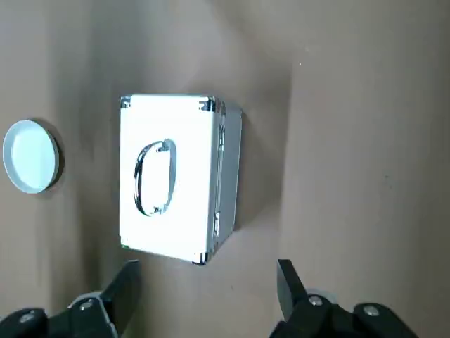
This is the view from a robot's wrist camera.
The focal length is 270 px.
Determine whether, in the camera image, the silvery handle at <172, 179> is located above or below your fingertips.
Above.

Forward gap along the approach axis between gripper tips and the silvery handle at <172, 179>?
24.6 centimetres.

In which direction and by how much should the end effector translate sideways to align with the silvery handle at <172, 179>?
Left 7.0 centimetres.

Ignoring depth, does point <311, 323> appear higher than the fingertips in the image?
No.

